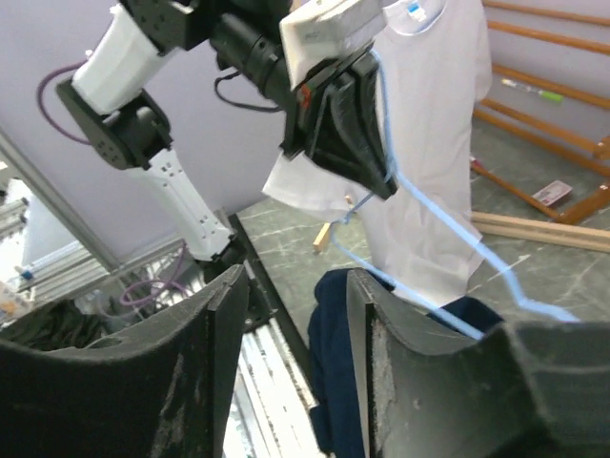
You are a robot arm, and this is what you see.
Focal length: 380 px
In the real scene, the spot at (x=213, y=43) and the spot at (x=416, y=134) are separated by four hundred twenty-eight millimetres, point to point.
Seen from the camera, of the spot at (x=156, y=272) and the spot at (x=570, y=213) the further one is the spot at (x=156, y=272).
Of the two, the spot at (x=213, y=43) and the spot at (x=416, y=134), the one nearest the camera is the spot at (x=213, y=43).
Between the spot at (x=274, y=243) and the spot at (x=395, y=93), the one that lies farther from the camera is the spot at (x=274, y=243).
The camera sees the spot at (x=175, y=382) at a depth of seventy-three millimetres.
